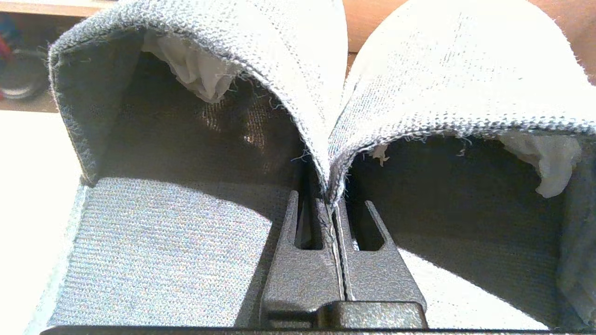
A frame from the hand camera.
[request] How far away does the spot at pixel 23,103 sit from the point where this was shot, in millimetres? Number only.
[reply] 833
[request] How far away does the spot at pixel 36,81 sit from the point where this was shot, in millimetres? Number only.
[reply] 834
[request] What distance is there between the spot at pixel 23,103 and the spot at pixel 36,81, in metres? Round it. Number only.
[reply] 0.07
